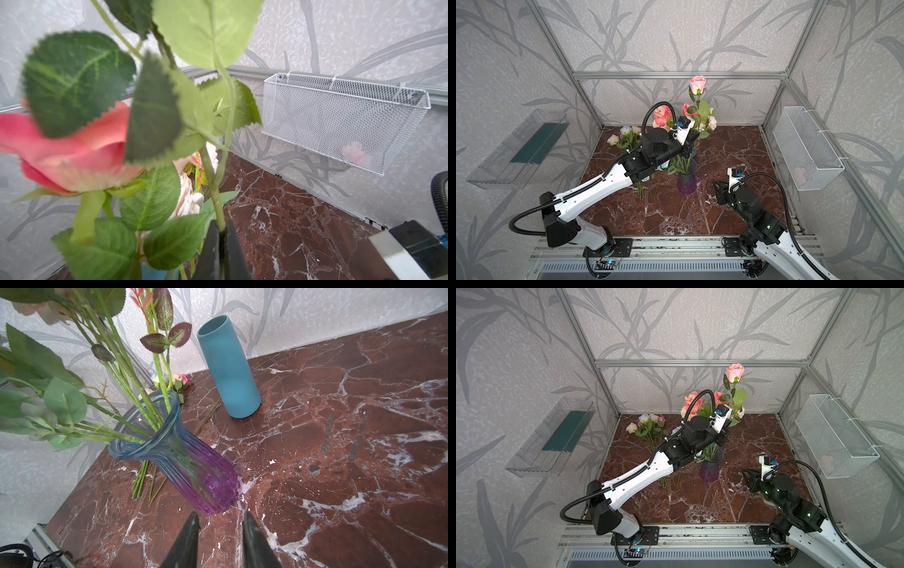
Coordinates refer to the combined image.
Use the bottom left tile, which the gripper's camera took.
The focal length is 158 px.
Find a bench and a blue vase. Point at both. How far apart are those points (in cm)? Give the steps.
Bench: pixel (339, 433), depth ≈ 30.3 cm
Blue vase: pixel (229, 368), depth ≈ 33.2 cm
Difference across the image ≈ 24.7 cm
Depth difference = 33.2 − 30.3 = 2.9 cm
Straight-line distance = √(difference across the image² + depth difference²) = √(24.7² + 2.9²) = 24.9 cm
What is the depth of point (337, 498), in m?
0.246
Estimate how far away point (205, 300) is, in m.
0.541
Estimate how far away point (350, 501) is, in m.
0.239
